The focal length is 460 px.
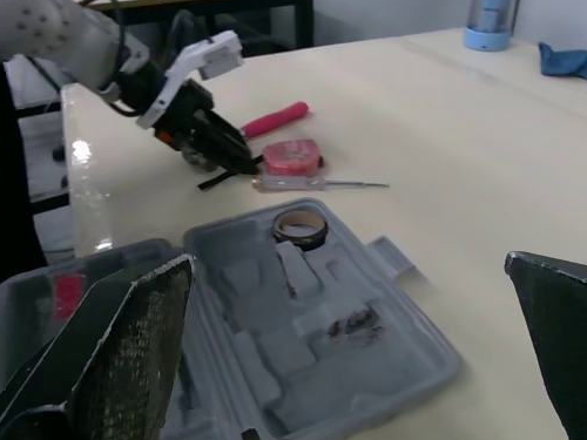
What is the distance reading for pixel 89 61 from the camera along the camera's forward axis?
38.6cm

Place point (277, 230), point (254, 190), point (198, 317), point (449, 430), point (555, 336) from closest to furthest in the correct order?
point (555, 336) → point (449, 430) → point (198, 317) → point (277, 230) → point (254, 190)

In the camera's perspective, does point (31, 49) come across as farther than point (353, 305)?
Yes

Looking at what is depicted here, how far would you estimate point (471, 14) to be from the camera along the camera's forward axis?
0.77m

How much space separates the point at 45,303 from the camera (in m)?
0.32

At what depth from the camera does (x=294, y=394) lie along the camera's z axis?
0.25m

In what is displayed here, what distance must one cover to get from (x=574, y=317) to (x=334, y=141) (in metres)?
0.47

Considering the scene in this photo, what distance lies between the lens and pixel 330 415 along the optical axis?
241 millimetres

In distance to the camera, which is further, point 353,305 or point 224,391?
point 353,305

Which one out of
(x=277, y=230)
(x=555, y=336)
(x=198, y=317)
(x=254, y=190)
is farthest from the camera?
(x=254, y=190)

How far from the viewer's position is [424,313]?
0.946ft

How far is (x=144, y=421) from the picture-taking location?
72 millimetres

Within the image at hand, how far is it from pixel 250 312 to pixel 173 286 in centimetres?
22.5

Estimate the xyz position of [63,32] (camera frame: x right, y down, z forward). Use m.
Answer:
(-0.178, -0.145, 0.366)

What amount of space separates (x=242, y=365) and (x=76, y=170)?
0.34 m

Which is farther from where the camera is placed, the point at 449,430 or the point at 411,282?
the point at 411,282

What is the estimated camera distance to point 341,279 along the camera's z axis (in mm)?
326

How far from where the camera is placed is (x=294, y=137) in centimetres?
53.1

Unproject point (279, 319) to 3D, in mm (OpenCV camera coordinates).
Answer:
(-9, 65, 300)

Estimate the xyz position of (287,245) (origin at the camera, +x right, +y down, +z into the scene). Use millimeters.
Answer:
(-5, 19, 344)

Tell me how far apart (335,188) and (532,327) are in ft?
1.17

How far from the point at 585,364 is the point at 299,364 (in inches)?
8.31

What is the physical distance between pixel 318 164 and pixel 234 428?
11.66 inches
